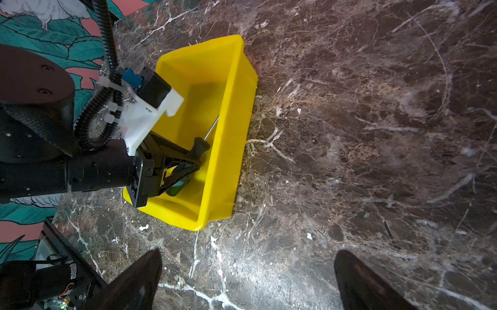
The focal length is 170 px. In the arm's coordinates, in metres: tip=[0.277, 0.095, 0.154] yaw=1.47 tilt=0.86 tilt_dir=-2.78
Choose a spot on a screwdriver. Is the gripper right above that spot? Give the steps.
Screwdriver: at (201, 147)
Going straight down, the gripper lands at: (299, 231)
Error right in the picture ≈ -0.140 m
Error up in the picture ≈ 0.112 m
Picture right, in the arm's axes = (cos(yaw), sin(yaw)) = (cos(1.47), sin(1.47)) = (0.101, 0.995)
Picture up, in the arm's axes = (-sin(yaw), cos(yaw)) = (-0.995, 0.101)
Move = error right × picture right + error up × picture up = -0.140 × (0.101, 0.995) + 0.112 × (-0.995, 0.101) = (-0.126, -0.128) m
Goal = tip + move = (0.277, 0.095) + (-0.126, -0.128) = (0.151, -0.033) m
Length of the move = √((-0.126)² + (-0.128)²) = 0.180 m
Lined up (within 0.02 m)? 0.180 ≥ 0.02, so no
